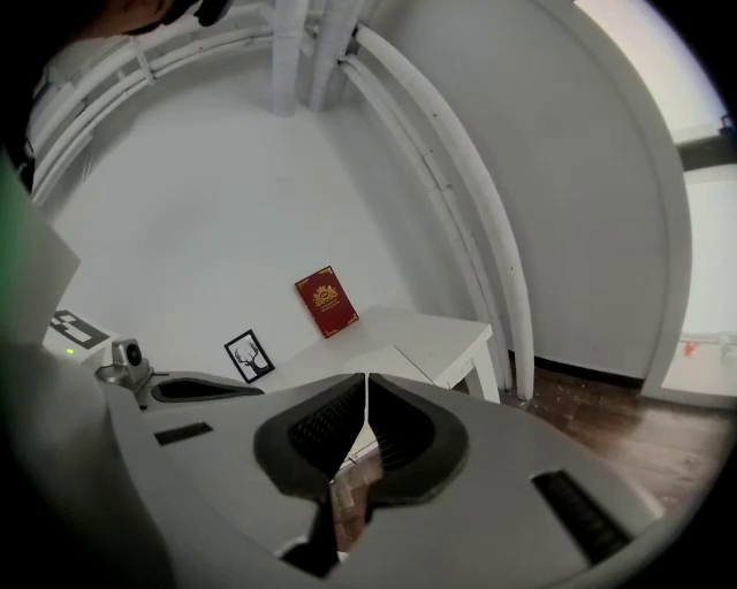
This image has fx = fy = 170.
Input: Which is further into the scene, the spot at x=369, y=193 or the notebook at x=390, y=359? Use a full sentence.
Output: Ranking the spot at x=369, y=193 and the notebook at x=390, y=359 by depth, the farther comes out as the spot at x=369, y=193.
Input: Can you tell how far the red book at x=327, y=300 is from the camera? I need it in mm. No need to be exact. Use a full sentence.
Output: The red book at x=327, y=300 is at a depth of 741 millimetres.
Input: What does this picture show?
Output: A fisheye view past a gripper's black-tipped jaws shows a white table against a pale wall, with a dark red, gold-decorated book-like item and a small framed picture of an antlered animal.
Input: How far off is the spot at x=332, y=335 from whoever took this picture? I need it in mm. No need to be exact. Use a full sentence.
Output: The depth at the spot at x=332, y=335 is 742 millimetres.
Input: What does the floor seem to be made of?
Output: It seems to be made of wood or a wood-look material.
Input: Is the table at x=443, y=341 in excess of 180 millimetres from the lens?
Output: Yes
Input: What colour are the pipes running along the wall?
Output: White
